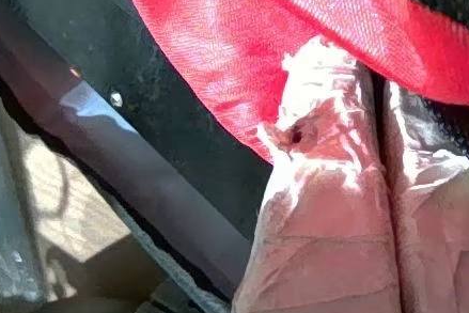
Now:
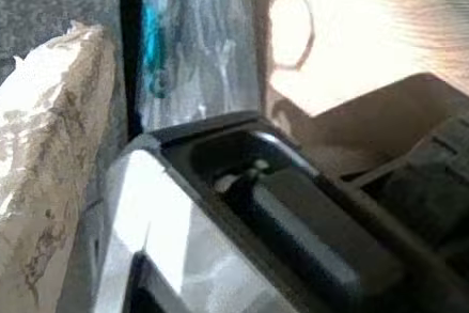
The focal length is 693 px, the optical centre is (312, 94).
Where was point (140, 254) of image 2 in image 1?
out of view
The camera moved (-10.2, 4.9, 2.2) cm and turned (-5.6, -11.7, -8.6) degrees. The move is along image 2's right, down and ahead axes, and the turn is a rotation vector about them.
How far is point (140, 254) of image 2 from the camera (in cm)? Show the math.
Same point in image 1: out of view, so can't triangulate
Estimated depth ~ 45.9 cm
